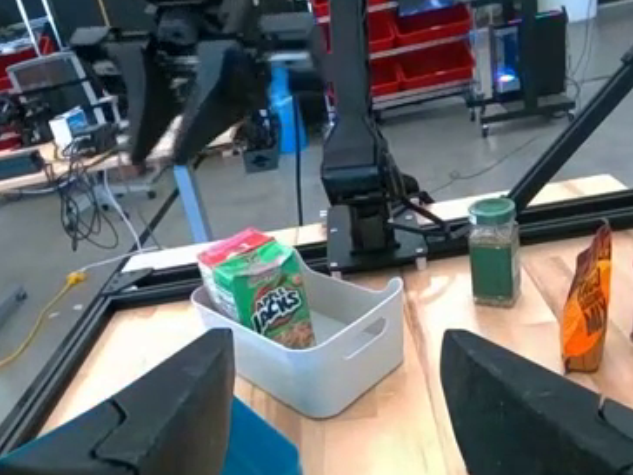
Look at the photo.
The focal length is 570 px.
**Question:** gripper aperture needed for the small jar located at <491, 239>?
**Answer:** Looks like 4.5 cm.

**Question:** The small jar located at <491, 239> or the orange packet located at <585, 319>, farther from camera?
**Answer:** Probably the small jar.

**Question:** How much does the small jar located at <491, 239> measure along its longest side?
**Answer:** 11.2 cm.

